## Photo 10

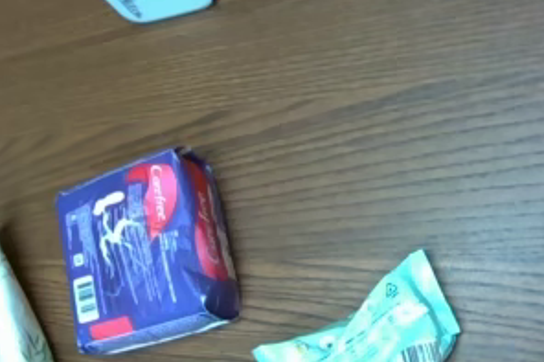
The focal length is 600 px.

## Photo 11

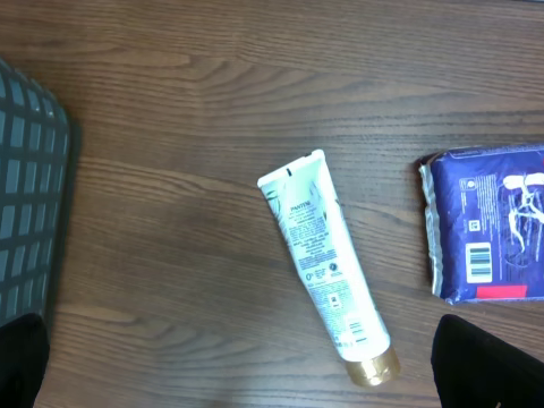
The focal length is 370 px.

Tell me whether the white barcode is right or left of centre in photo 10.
Left
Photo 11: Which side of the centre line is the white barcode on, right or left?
Right
